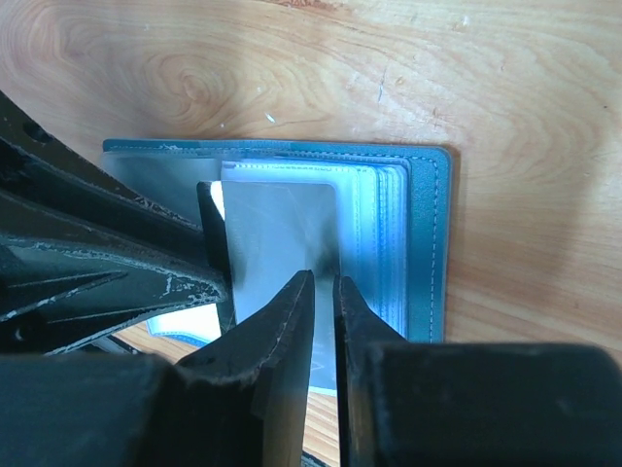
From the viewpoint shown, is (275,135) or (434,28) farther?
(275,135)

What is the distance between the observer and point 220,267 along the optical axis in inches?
6.62

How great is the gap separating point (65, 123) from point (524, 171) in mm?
228

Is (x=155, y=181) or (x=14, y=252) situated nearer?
(x=14, y=252)

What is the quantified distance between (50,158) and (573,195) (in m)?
0.16

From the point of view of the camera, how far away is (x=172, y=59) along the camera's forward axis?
174mm

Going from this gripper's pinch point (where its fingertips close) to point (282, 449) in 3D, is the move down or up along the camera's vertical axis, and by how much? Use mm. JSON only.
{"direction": "down", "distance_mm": 27}

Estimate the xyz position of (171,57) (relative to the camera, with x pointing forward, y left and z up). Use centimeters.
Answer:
(17.4, 5.7, 7.2)

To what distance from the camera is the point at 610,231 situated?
10.6 centimetres

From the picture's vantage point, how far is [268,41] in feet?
0.48

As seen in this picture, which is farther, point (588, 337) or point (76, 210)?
point (76, 210)

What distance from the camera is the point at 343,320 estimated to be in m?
0.10

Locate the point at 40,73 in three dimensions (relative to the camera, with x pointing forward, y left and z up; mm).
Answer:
(229, 143, 85)

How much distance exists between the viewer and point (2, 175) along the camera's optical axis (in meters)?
0.14

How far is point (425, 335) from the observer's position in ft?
0.47

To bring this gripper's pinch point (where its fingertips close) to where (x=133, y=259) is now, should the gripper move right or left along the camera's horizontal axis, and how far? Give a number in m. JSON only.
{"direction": "left", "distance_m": 0.063}

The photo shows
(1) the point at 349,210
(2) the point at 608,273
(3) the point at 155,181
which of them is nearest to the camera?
(2) the point at 608,273

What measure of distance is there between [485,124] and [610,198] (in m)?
0.04

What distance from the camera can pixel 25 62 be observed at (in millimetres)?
233

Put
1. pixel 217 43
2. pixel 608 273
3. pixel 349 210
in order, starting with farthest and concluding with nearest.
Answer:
1. pixel 217 43
2. pixel 349 210
3. pixel 608 273

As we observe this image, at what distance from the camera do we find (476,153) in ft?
0.39

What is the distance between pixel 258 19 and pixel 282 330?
0.11 m

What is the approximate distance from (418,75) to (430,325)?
81 mm

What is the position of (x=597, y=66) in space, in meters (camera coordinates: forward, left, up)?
(0.097, -0.071, 0.041)

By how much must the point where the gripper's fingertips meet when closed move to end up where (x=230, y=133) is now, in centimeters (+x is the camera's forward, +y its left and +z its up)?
(2.0, 3.6, 5.7)

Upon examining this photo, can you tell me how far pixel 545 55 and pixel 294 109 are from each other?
0.266ft

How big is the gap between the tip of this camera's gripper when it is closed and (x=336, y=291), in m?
0.02
